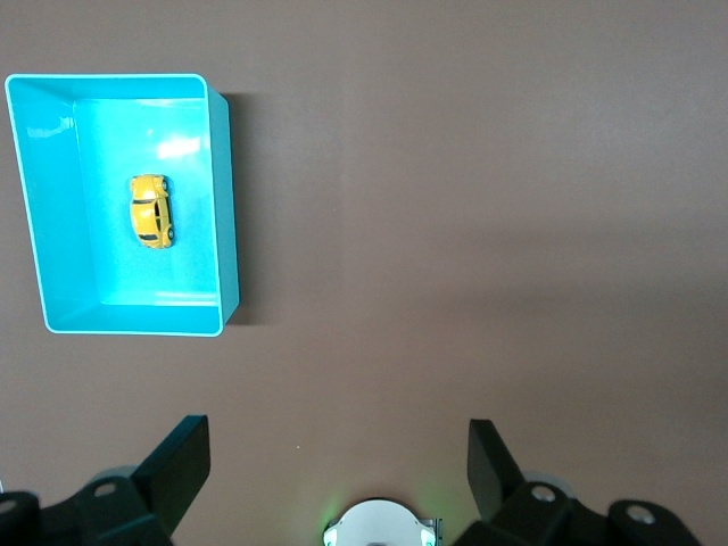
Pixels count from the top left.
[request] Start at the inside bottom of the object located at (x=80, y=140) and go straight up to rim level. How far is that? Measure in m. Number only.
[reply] 0.092
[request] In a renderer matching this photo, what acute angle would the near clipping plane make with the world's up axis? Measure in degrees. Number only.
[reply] 78
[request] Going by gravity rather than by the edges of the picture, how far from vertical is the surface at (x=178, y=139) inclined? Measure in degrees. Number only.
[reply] 90
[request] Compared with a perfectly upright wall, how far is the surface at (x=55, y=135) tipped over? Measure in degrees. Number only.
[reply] 5
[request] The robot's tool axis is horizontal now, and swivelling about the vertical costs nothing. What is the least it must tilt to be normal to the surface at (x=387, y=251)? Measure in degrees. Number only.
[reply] 90
